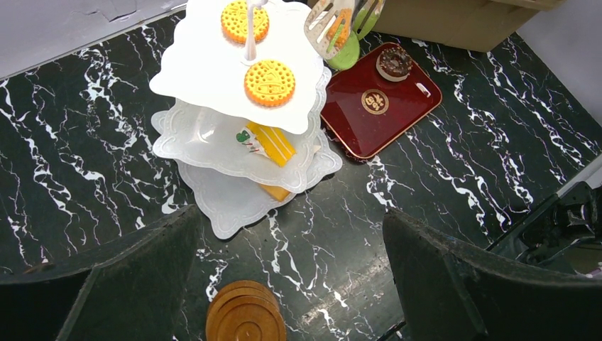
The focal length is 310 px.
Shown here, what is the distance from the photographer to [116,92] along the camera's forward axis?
543 millimetres

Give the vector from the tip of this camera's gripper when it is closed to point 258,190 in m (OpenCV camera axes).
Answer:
(-0.060, 0.011, 0.368)

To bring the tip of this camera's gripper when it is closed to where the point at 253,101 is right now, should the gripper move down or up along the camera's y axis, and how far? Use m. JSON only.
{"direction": "up", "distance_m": 0.084}

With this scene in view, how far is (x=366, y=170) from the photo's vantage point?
0.564 meters

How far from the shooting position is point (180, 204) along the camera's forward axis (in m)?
0.504

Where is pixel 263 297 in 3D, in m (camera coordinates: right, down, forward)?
(-0.047, 0.184, 0.457)

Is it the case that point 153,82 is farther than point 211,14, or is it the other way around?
point 211,14

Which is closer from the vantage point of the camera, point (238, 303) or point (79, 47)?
point (238, 303)

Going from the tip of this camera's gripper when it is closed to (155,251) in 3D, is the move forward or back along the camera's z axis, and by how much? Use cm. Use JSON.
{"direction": "back", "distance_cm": 4.8}

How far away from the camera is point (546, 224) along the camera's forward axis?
1.847 feet

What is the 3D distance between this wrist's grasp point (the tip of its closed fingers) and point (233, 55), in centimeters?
20.7

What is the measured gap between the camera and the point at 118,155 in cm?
51.3

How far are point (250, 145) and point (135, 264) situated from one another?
29.9cm

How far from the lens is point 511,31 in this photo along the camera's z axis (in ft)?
1.957

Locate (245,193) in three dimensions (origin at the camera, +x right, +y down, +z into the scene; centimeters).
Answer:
(-8.3, 3.3, 51.1)

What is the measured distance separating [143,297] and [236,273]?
41.2cm

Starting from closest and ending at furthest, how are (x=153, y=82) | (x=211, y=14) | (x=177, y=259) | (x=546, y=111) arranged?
(x=177, y=259) < (x=153, y=82) < (x=211, y=14) < (x=546, y=111)

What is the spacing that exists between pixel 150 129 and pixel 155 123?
1.6 cm

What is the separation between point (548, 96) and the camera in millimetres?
667

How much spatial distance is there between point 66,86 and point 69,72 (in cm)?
2.8

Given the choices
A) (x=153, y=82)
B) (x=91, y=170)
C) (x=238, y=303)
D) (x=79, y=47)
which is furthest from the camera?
(x=79, y=47)

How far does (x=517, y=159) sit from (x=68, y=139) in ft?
2.743

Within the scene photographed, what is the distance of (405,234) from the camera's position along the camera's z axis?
0.389ft

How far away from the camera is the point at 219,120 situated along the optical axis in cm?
38.9

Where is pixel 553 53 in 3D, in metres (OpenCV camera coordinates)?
(0.582, -0.270, 0.683)

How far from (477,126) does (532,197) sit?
0.564 ft

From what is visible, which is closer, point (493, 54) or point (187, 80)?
point (187, 80)
